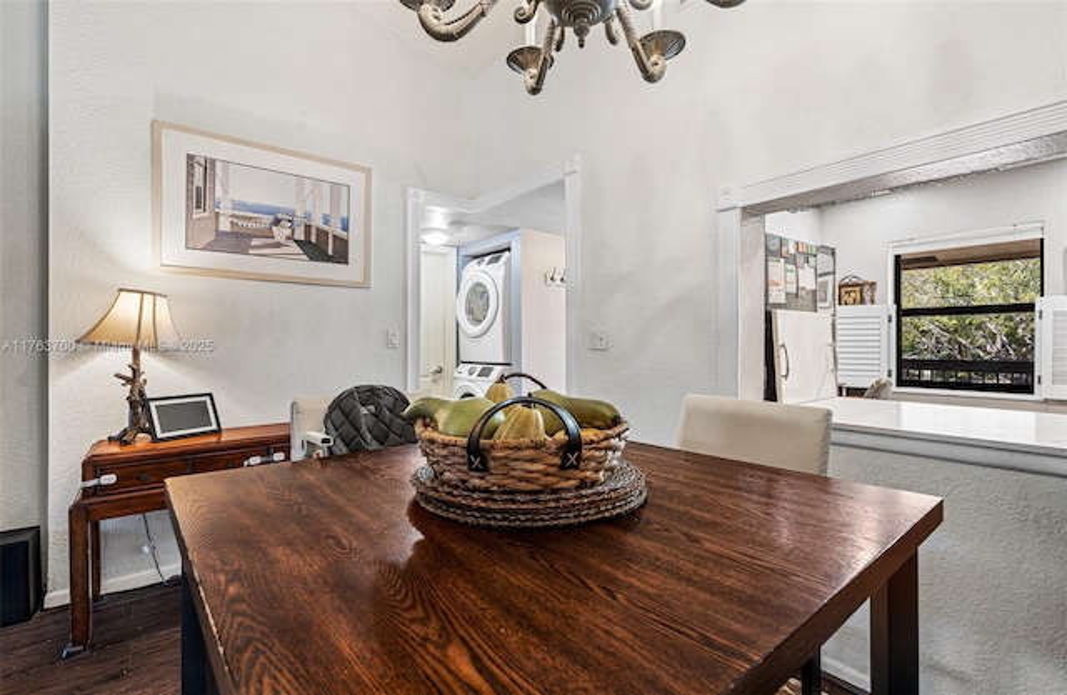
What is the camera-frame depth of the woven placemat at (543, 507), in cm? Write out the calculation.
Opposite edges: (415, 498), (648, 492)
Real span across the line of sight: about 36.5 cm
Span in the image = sqrt((648 - 415)^2 + (498 - 492)^2) = 233 px
Focal length: about 510 px
Distance = focal length * real span / span in the image = 510 * 36.5 / 233 = 79.9 cm
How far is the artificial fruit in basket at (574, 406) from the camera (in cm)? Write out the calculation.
Opposite edges: (543, 417), (618, 410)
Real span across the line of sight: about 13.9 cm
Span in the image = sqrt((618 - 543)^2 + (417 - 410)^2) = 75 px
Distance = focal length * real span / span in the image = 510 * 13.9 / 75 = 94.5 cm
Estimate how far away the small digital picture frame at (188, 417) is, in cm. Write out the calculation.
Opposite edges: (148, 420), (218, 414)
Real span across the line of sight: about 30.4 cm
Span in the image = sqrt((218 - 148)^2 + (420 - 414)^2) = 70 px
Distance = focal length * real span / span in the image = 510 * 30.4 / 70 = 221.5 cm
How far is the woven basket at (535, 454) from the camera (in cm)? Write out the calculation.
Opposite edges: (421, 453), (623, 454)
Real span across the line of sight: about 31.6 cm
Span in the image = sqrt((623 - 421)^2 + (454 - 453)^2) = 202 px
Distance = focal length * real span / span in the image = 510 * 31.6 / 202 = 79.8 cm
